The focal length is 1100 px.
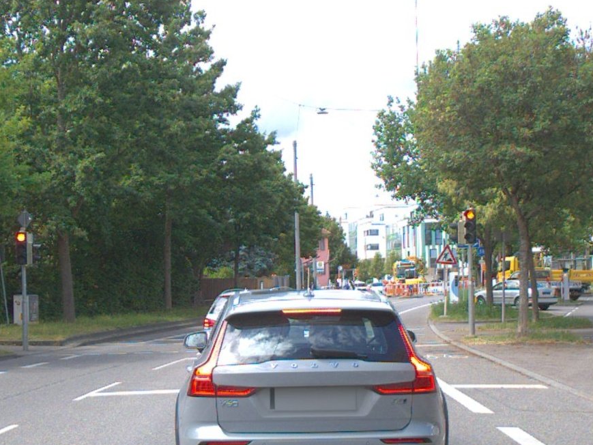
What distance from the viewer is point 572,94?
81.0 ft

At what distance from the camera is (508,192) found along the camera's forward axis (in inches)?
1086

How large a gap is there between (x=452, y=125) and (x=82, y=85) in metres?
17.4

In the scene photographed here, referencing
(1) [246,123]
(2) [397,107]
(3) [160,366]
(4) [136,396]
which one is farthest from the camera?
(1) [246,123]

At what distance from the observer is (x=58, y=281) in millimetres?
48955

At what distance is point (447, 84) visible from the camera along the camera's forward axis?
26298mm

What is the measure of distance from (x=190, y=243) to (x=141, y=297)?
3.99m

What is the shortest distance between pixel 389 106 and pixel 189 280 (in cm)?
2367

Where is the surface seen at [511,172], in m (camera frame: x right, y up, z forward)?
(4.81, 1.05, 24.99)

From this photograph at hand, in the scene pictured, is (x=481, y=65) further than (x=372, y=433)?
Yes

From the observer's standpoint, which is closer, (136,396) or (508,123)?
(136,396)

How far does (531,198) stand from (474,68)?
10.7 feet

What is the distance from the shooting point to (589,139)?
79.5 feet

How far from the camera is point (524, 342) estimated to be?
25837 millimetres

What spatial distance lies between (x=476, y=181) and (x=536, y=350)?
6.28 meters

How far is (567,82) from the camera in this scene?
24.5 metres

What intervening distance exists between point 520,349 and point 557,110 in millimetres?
4993

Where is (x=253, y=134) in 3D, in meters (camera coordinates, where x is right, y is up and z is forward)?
(-2.04, 3.90, 52.01)

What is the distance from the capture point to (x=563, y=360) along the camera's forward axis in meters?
20.8

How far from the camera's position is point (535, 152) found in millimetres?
24098

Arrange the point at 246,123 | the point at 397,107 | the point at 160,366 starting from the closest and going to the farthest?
1. the point at 160,366
2. the point at 397,107
3. the point at 246,123

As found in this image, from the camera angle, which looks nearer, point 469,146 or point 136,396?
point 136,396

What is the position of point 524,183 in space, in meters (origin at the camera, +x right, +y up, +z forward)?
(5.34, 0.85, 26.23)
